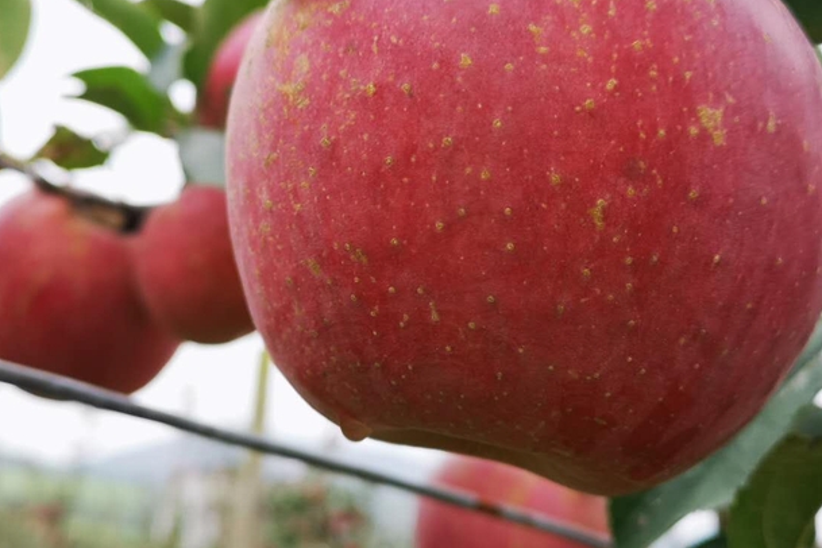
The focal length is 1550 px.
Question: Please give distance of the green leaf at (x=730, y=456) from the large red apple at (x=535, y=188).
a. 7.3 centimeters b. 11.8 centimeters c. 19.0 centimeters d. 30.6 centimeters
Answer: a

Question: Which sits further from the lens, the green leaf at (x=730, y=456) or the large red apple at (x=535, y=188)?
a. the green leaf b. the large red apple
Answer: a

